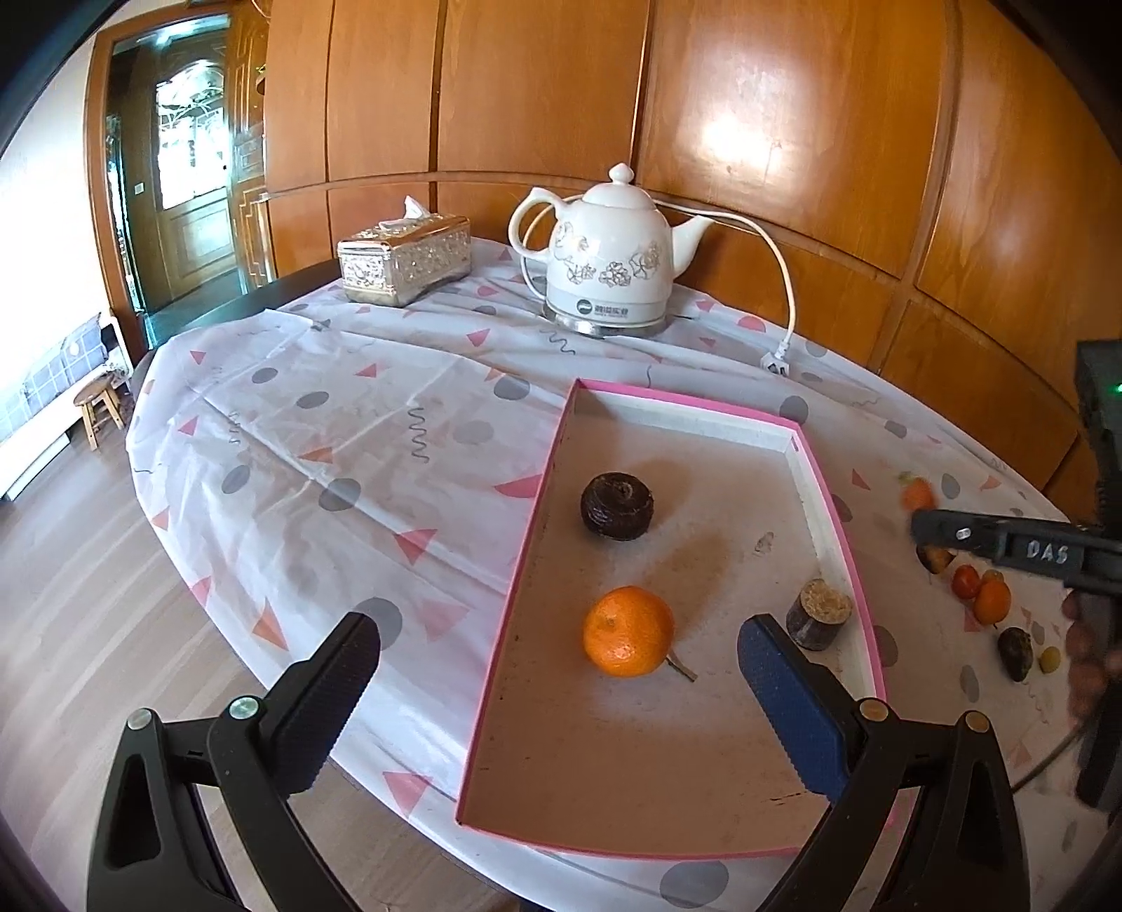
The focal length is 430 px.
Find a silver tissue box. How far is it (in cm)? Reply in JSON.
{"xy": [391, 261], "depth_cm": 46.2}
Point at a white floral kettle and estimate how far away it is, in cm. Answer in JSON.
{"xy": [613, 257], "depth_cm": 40.2}
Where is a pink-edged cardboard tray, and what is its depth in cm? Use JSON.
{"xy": [660, 765], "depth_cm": 15.7}
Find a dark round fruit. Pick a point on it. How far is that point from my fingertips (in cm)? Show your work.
Where the fingertips would meet: at (556, 601), depth ≈ 13.1 cm
Dark round fruit: at (617, 504), depth ≈ 23.9 cm
Forward = object depth − fingertip depth = 23.9 − 13.1 = 10.8 cm
Right of the fingertips ≈ 3.4 cm
Down from the fingertips ≈ -2.6 cm
Distance = √(forward² + right² + down²) = √(10.8² + 3.4² + (-2.6)²) = 11.6 cm
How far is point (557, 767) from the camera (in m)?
0.16
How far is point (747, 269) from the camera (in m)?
0.47
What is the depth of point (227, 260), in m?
2.55
